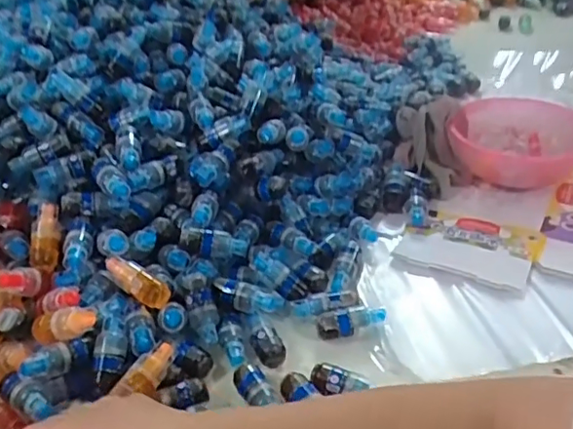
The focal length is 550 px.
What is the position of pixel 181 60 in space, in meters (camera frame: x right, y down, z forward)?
(-0.158, -0.232, 0.837)

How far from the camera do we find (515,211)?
33.63 inches

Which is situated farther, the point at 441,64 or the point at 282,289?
the point at 441,64

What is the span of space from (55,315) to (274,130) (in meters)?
0.369

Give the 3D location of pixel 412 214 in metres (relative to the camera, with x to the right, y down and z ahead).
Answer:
(0.175, 0.001, 0.769)

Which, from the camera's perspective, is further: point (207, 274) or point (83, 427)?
point (207, 274)

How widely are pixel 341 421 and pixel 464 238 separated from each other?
1.483 feet

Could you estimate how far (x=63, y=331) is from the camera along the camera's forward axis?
54.8cm

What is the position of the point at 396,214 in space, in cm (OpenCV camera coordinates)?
(16.1, -0.1, 81.4)

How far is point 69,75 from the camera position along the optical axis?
76.3 cm

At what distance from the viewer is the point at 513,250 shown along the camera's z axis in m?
0.714

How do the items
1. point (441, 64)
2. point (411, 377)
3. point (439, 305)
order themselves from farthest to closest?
point (441, 64) > point (439, 305) > point (411, 377)

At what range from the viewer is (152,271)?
65.0 centimetres

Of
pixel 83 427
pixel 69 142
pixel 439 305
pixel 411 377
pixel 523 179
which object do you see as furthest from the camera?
pixel 523 179

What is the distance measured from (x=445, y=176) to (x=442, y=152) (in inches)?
1.63

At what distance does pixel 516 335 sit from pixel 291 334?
0.247 m

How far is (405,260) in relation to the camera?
27.92 inches

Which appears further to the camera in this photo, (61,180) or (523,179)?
(523,179)

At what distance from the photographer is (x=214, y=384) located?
0.574m

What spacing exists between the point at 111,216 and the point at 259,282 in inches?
7.90

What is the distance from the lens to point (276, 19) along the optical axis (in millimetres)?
1129

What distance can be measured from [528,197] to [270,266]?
1.432 feet

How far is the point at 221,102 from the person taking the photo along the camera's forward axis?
2.656 feet
